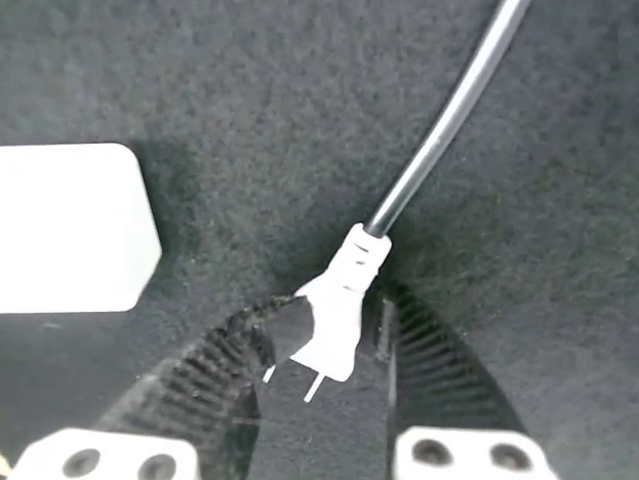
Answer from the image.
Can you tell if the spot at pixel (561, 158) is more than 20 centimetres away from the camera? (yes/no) No
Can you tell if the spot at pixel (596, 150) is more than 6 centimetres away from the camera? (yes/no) Yes
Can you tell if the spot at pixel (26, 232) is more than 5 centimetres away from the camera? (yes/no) Yes
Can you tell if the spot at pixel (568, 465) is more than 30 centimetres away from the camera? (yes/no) No
